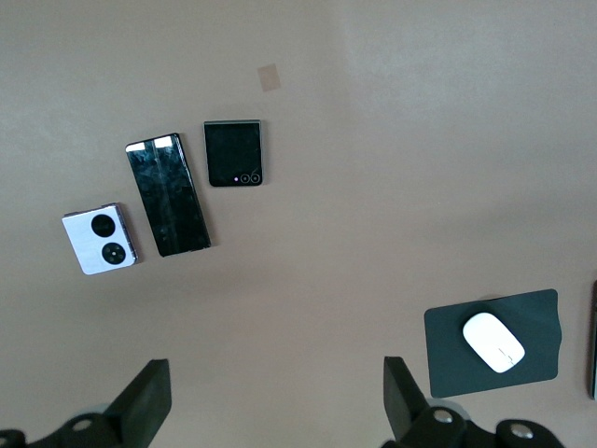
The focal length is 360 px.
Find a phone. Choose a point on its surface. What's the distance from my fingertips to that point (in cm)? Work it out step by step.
Where the fingertips would meet: at (278, 364), depth ≈ 16.4 cm
Phone: at (159, 162), depth ≈ 46.9 cm
Ahead = object depth − fingertip depth = 46.9 − 16.4 = 30.5 cm
Right of the fingertips ≈ -17.5 cm
Down from the fingertips ≈ -14.7 cm
Straight-line distance = √(ahead² + right² + down²) = √(30.5² + (-17.5)² + (-14.7)²) = 38.1 cm
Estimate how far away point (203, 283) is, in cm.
52.0
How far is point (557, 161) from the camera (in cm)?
49.1
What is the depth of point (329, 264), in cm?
51.7
